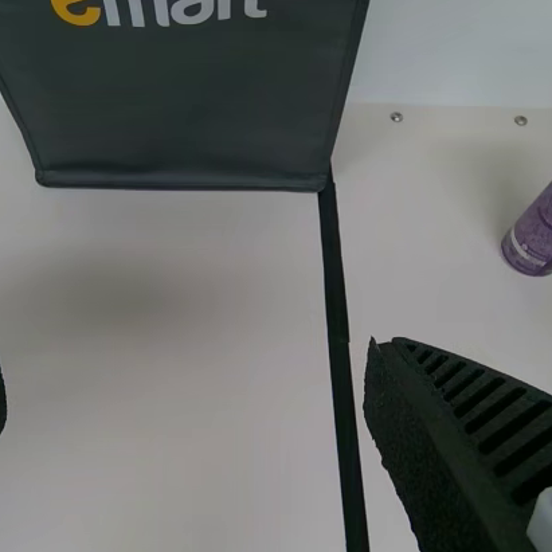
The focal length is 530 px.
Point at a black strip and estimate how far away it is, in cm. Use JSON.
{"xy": [333, 266], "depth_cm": 50.1}
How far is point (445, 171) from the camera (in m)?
0.55
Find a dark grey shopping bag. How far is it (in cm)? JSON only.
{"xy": [133, 93], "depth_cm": 43.1}
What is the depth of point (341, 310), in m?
0.48
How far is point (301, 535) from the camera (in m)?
0.40
